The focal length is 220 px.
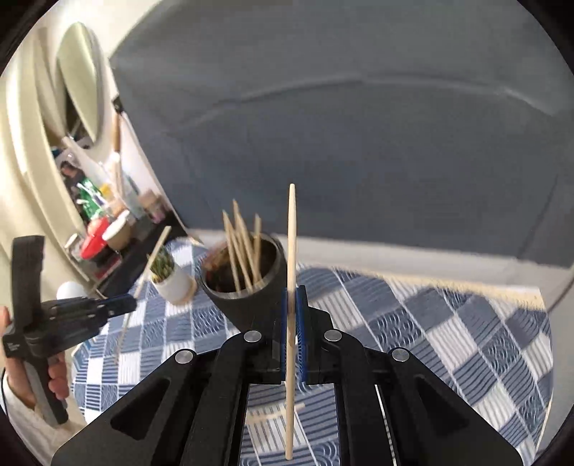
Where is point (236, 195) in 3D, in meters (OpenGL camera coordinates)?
(-0.112, 0.096, -0.476)

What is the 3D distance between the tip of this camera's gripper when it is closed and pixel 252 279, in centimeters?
16.4

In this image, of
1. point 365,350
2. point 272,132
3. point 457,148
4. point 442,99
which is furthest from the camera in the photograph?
point 272,132

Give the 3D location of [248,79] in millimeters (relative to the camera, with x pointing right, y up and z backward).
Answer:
(-60, 250, -278)

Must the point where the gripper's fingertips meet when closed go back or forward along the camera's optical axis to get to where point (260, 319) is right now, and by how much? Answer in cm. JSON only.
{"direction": "back", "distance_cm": 4.0}

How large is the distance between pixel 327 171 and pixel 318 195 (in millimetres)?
55

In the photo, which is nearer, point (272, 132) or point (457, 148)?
point (457, 148)

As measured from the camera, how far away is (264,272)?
295 millimetres

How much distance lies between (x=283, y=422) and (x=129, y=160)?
0.79m

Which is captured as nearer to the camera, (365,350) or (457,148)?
(365,350)

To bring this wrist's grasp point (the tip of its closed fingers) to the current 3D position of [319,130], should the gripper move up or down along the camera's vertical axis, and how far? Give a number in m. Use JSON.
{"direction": "up", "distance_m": 0.200}

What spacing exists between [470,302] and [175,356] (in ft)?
1.34

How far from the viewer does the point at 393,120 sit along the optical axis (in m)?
0.25

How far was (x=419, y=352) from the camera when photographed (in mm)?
249

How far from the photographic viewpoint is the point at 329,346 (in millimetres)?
74

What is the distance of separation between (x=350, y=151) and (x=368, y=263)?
0.23 metres

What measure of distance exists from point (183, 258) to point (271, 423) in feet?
1.50

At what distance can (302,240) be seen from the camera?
0.49 meters

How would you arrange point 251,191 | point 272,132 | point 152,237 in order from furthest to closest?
point 152,237 → point 251,191 → point 272,132

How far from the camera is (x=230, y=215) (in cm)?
53.8

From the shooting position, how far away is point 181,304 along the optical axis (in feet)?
1.40

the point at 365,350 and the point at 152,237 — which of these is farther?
the point at 152,237

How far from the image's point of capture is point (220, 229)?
59.9cm

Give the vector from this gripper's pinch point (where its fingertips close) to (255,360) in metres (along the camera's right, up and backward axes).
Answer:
(-0.012, -0.007, 0.059)

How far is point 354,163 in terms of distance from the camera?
1.048ft

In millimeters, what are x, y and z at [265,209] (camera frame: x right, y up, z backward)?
(-45, 63, -471)

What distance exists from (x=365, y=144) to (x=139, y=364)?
0.58m
